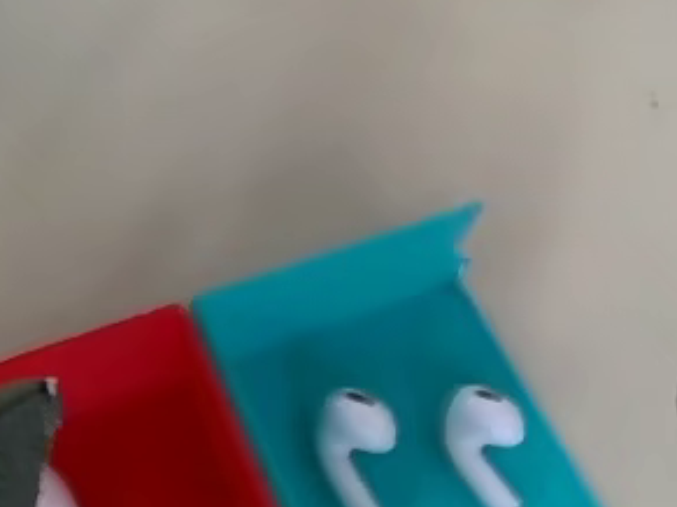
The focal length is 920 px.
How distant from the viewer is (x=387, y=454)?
0.695ft

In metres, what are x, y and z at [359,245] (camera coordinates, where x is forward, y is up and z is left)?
(0.208, 0.002, -0.005)

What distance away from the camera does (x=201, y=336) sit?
198 millimetres

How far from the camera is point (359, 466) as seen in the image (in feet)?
0.69

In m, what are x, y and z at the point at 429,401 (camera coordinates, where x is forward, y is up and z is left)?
(0.222, -0.036, -0.022)

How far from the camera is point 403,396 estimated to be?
22.1 cm

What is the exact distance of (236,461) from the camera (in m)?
0.20

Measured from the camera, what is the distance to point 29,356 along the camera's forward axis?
18.2 centimetres

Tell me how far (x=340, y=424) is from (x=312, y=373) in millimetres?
20

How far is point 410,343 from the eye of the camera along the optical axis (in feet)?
0.75

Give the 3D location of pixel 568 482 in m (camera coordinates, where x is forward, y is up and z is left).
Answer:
(0.217, -0.055, -0.055)

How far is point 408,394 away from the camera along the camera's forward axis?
22.2cm

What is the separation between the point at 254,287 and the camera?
0.654 feet
